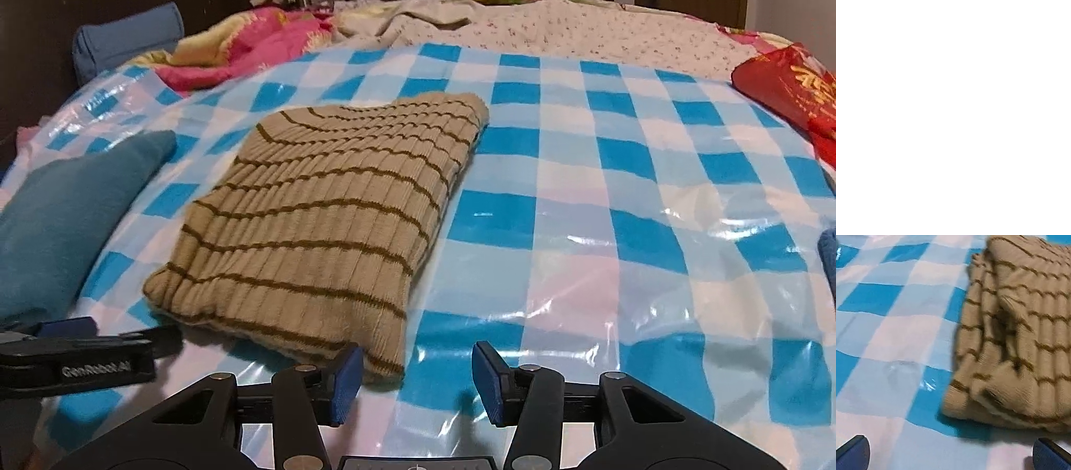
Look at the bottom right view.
1. I'd like the distance from the camera to the blue-and-white checked plastic sheet at pixel (886,346).
approx. 228 mm
2. I'd like the distance from the camera to the surface at (959,306).
approx. 266 mm
3. I'd like the distance from the camera to the surface at (986,252).
approx. 276 mm
4. I'd like the distance from the camera to the surface at (836,258).
approx. 380 mm
